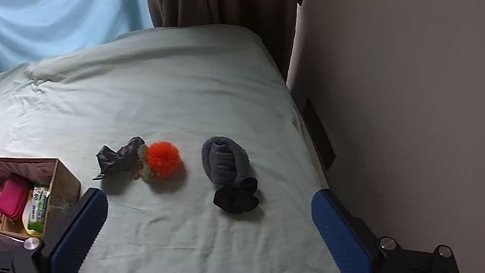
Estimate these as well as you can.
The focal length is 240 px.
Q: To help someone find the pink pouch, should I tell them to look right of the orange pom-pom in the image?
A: no
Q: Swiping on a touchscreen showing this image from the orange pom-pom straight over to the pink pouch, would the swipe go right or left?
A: left
